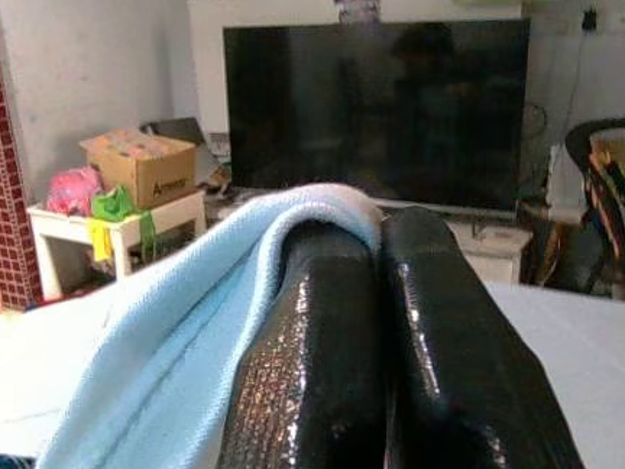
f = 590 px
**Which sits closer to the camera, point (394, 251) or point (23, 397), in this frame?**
point (394, 251)

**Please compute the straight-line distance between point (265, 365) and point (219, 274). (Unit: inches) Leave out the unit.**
1.4

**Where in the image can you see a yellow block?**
Can't see any yellow block

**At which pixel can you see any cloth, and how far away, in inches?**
(196, 353), 3.8 inches

